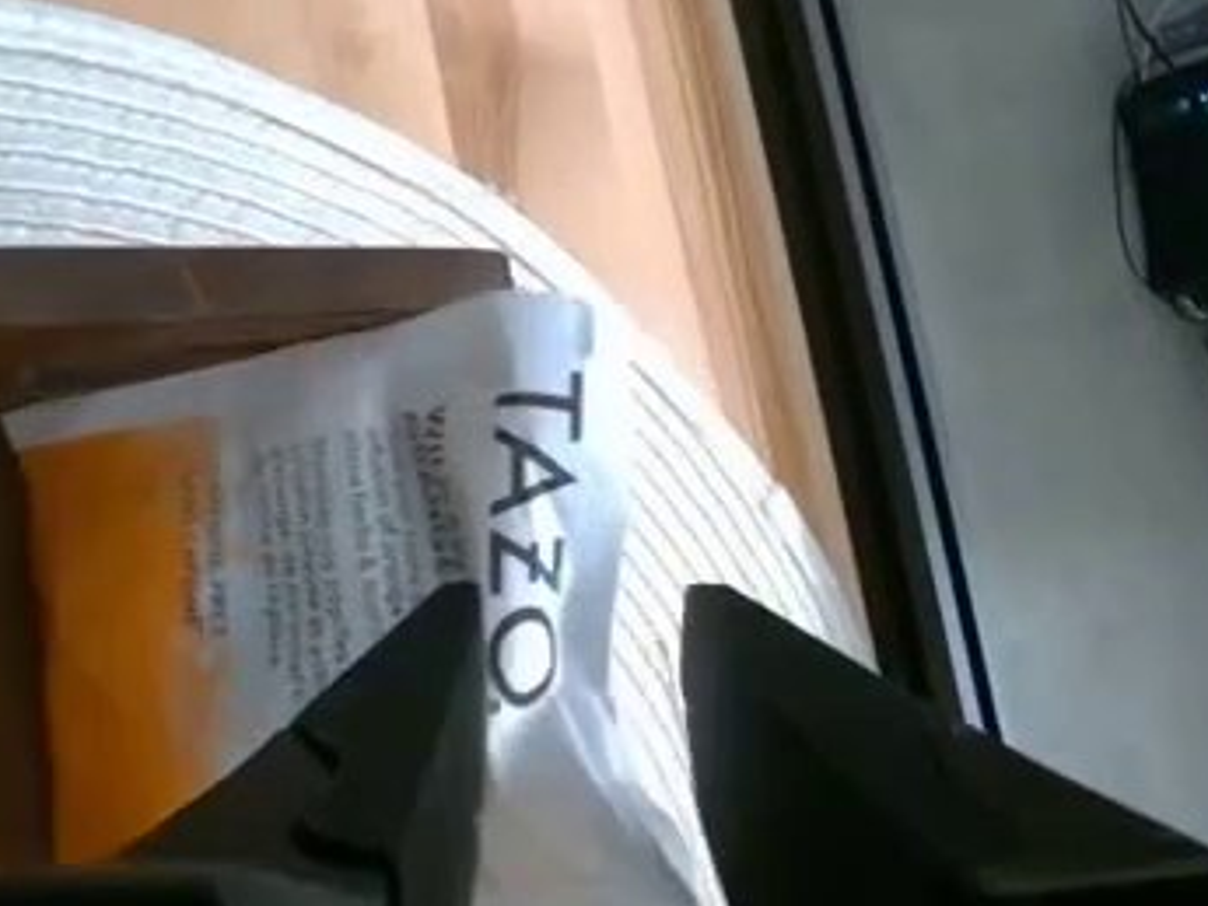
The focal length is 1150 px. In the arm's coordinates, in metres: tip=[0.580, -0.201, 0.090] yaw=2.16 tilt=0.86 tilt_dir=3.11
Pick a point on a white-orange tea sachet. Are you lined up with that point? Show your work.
White-orange tea sachet: pixel (281, 624)
Spot straight below the gripper: (590, 633)
Offset right in the image ~ -0.028 m
Offset up in the image ~ -0.001 m
Image right, in the arm's axes = (cos(yaw), sin(yaw)) = (cos(2.16), sin(2.16)) = (-0.556, 0.831)
Image up, in the arm's axes = (-sin(yaw), cos(yaw)) = (-0.831, -0.556)
Move = offset right * image right + offset up * image up = -0.028 * (-0.556, 0.831) + (-0.001) * (-0.831, -0.556) = (0.016, -0.023) m
Target = tip + move = (0.580, -0.201) + (0.016, -0.023) = (0.596, -0.224) m
Distance to move = sqrt(0.016**2 + (-0.023)**2) = 0.028 m
Lined up (within 0.02 m)? 0.028 >= 0.02, so no
